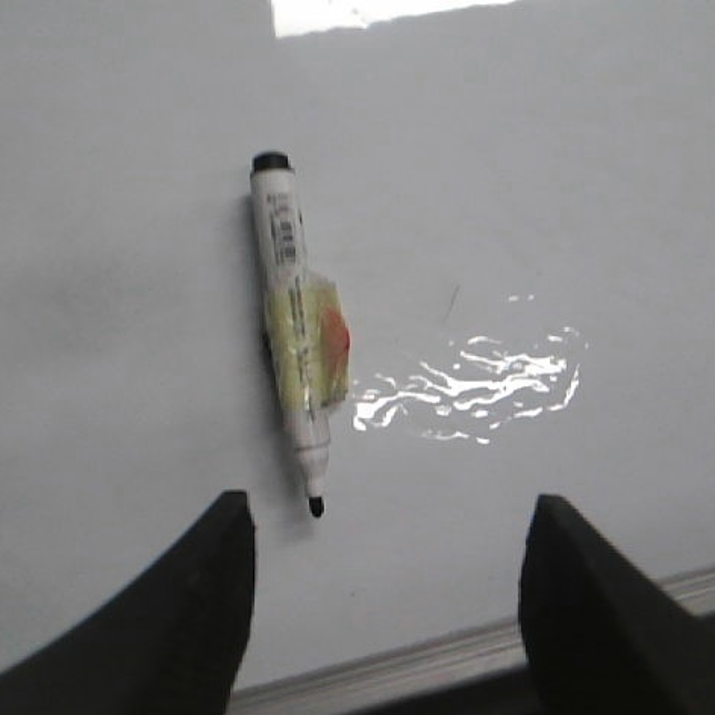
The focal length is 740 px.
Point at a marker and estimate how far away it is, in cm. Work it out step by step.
Pixel: (302, 309)
Edges: (274, 152), (328, 450)
Apparent size = √((328 − 274)² + (450 − 152)²) = 303 px
True size ≈ 9.9 cm
Depth = focal length × true size / apparent size = 740 × 9.9 / 303 = 24.2 cm
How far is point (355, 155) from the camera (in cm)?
28.1
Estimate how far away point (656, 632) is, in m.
0.078
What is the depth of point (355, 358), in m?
0.279
